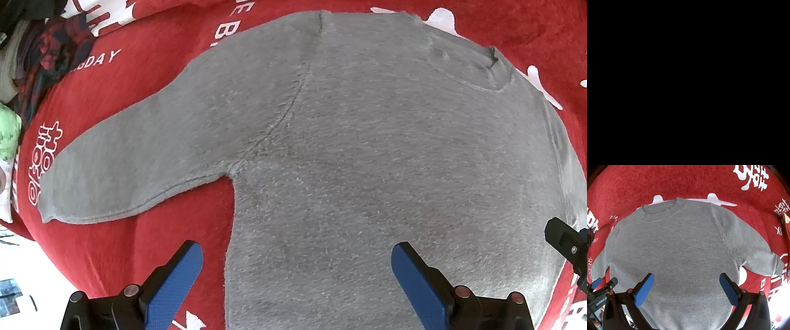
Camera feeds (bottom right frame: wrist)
- What depth would a depth sensor at the camera report for the collar at (663, 212)?
- 21.1 cm.
- How far apart are the collar at (663, 212) and point (747, 221) in real space, point to point?
- 29.3 cm.
- Tell me if point (667, 314) is nearer to the camera than 32 cm.
- Yes.
- What is the direct line distance between point (737, 277) and point (658, 253)?
- 21.2 cm.
- Using depth, how far is point (667, 314) from point (678, 271)?
- 12.8 cm.
- Estimate the distance that separates point (748, 280) and point (651, 250).
- 29.0 cm.
- What's the range from the camera to point (747, 221)?
- 19.9 cm.
